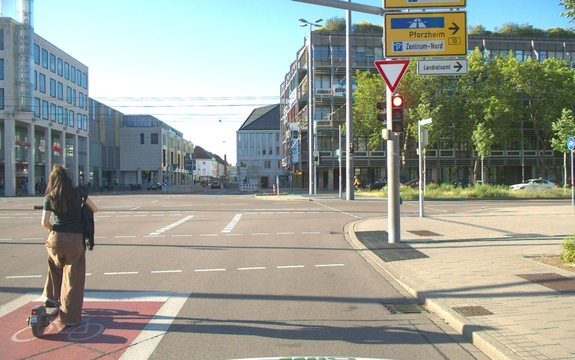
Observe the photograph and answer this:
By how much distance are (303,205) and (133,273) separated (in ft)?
59.0

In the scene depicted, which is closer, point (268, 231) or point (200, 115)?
point (268, 231)

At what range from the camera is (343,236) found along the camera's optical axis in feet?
41.6

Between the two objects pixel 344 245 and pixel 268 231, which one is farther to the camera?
pixel 268 231

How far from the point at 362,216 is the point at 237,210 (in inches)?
238

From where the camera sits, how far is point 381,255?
31.5 ft

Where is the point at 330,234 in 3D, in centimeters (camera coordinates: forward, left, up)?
(1299, -103, -147)

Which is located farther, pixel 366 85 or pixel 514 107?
pixel 514 107

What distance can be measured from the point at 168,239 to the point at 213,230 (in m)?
2.28

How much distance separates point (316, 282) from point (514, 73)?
56244 mm

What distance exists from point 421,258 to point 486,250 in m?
1.46

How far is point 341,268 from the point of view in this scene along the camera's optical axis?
26.8ft

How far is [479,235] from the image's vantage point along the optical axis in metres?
12.1

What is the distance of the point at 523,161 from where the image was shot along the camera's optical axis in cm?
6951

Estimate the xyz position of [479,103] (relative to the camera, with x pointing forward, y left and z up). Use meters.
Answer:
(55.36, -21.42, 7.95)

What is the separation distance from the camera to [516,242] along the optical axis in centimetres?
1055

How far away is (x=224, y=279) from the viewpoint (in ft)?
24.2

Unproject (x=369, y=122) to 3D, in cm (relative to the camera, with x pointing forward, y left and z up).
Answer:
(5955, -954, 644)

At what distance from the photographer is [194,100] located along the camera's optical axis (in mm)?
33987

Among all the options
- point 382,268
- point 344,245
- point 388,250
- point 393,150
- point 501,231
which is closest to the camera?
point 382,268

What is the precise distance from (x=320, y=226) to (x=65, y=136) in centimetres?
7178

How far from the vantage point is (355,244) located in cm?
1115

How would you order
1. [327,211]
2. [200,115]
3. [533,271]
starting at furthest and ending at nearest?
[200,115]
[327,211]
[533,271]
